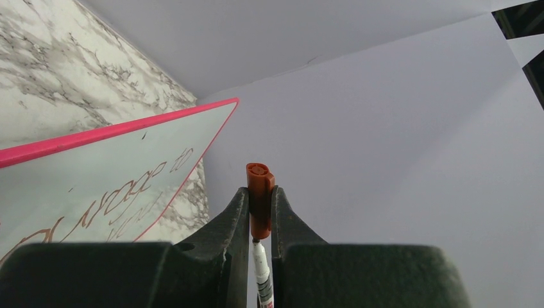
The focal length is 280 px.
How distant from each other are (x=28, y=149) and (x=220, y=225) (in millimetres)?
94

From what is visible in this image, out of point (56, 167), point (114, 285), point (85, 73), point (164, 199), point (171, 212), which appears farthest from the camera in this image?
point (171, 212)

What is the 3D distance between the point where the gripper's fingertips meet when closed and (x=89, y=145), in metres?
0.098

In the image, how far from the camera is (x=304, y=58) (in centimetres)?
86.0

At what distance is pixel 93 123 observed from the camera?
1.588 ft

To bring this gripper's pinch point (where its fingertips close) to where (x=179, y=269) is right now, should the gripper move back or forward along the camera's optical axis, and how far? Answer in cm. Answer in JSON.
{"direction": "back", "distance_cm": 11.6}

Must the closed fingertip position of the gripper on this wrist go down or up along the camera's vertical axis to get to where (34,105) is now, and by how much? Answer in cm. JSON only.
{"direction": "up", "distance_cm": 9.2}

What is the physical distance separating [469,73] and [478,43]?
9.6 centimetres

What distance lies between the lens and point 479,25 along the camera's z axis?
0.798m

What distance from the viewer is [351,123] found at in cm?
83.1

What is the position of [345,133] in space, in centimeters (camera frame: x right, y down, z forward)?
(21.1, -7.1, 82.9)

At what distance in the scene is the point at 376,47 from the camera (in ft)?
2.824

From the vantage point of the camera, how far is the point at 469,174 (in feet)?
2.385

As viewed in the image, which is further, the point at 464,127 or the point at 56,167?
the point at 464,127

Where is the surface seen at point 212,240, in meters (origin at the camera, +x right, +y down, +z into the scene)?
(-0.017, 0.023, 0.076)

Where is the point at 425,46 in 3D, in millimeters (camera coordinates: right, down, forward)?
(450, -332, 824)

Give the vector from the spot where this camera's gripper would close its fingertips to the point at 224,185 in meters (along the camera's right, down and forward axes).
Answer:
(-0.151, 0.071, 0.738)

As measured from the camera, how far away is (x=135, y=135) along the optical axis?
0.196m

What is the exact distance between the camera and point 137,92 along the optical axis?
2.081 feet

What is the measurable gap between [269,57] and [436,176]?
0.580m

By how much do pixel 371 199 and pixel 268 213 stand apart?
73.2 cm

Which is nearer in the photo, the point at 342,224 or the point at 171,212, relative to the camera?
the point at 171,212

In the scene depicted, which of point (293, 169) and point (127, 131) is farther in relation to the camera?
point (293, 169)

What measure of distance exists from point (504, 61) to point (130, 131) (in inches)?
38.04

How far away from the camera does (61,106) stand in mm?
432

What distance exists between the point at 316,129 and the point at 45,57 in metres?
0.648

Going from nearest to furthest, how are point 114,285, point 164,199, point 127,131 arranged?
point 114,285
point 127,131
point 164,199
